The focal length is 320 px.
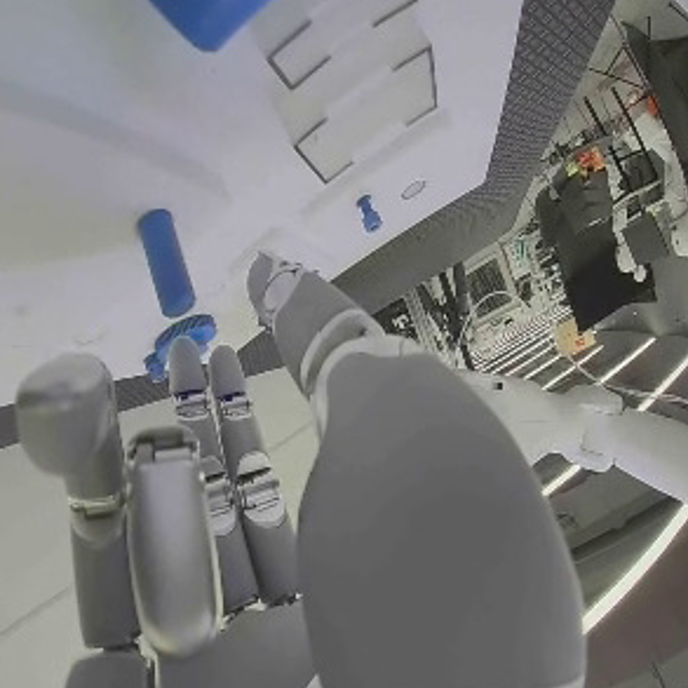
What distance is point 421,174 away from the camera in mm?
227

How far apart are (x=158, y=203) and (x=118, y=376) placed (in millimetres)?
217

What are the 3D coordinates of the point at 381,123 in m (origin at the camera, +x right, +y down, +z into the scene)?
(0.020, -0.090, 0.150)

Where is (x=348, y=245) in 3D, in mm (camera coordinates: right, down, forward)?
(5, -73, 291)

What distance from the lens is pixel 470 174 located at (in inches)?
10.20

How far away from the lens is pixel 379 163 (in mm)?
190

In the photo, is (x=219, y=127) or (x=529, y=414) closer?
(x=219, y=127)

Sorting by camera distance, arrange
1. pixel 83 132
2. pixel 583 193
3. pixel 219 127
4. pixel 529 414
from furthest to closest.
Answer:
pixel 583 193, pixel 529 414, pixel 219 127, pixel 83 132

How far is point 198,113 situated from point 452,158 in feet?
0.603

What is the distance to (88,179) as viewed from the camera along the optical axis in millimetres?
90

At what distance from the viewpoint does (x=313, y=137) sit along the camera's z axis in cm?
13.6

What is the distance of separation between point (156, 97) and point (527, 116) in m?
0.270

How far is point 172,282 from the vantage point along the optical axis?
4.75 inches

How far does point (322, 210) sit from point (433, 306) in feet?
2.266

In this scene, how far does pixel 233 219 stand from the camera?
0.168 meters

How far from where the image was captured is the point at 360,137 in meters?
0.153

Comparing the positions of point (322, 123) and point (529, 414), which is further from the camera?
point (529, 414)

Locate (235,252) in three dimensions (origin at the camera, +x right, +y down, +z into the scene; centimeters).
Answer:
(-7.0, -5.0, 20.2)

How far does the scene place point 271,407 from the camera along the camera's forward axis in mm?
1417

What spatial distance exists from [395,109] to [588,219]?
182.6cm

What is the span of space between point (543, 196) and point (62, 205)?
214.2cm

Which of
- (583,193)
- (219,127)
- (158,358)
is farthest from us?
(583,193)

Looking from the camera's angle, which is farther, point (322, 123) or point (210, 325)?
point (210, 325)
